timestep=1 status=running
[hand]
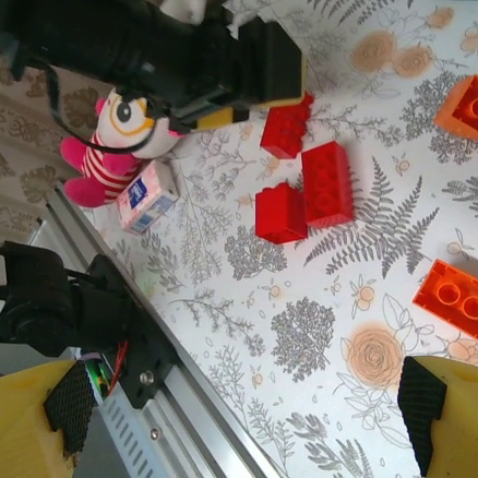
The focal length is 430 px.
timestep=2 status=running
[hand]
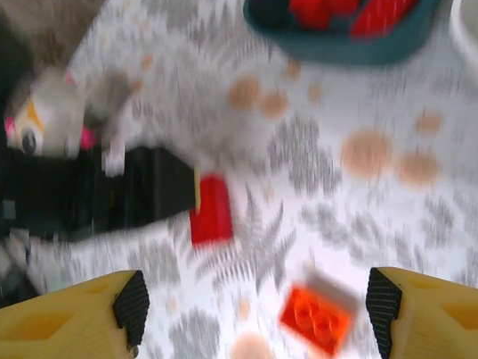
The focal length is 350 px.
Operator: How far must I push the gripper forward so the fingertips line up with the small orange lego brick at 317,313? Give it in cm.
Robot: 10.7 cm.
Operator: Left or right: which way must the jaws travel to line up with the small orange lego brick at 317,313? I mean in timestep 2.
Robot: Right.
